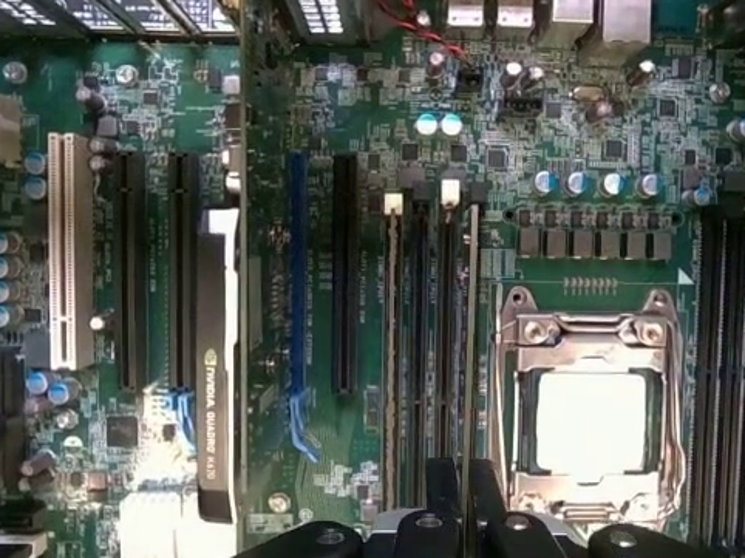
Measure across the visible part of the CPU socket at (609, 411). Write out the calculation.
Physical size ≈ 7.4 cm
Edge pixels: (497, 409), (681, 413)
Apparent size = √((681 − 497)² + (413 − 409)²) = 184 px
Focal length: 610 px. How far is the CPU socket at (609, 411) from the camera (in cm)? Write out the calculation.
Depth = focal length × physical size ÷ apparent size = 610 × 7.4 ÷ 184 = 24.5 cm
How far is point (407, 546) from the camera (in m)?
0.099
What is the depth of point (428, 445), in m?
0.237
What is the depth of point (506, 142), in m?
0.236
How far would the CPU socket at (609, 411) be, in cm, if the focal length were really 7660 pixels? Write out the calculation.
Depth = focal length × physical size ÷ apparent size = 7660 × 7.4 ÷ 184 = 308.1 cm
